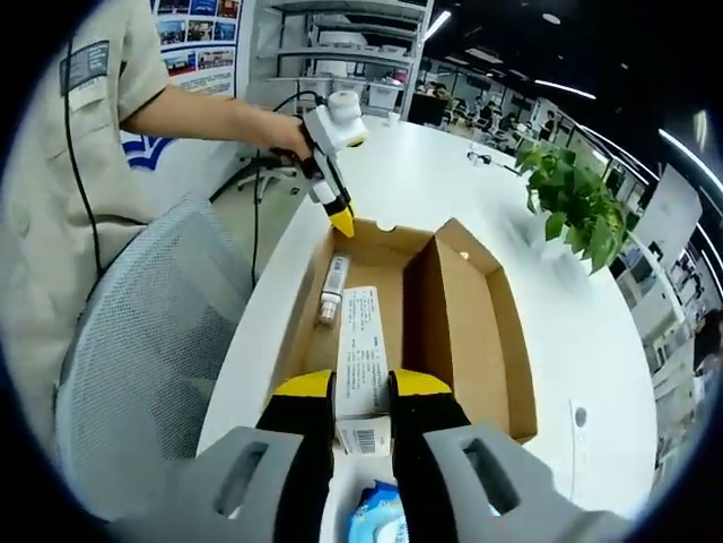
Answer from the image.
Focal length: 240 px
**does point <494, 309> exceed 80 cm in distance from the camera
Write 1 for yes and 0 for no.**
0

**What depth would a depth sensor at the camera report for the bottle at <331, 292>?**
31.9 cm

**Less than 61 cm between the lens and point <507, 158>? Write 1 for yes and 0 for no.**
0

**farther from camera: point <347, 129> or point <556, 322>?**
point <556, 322>

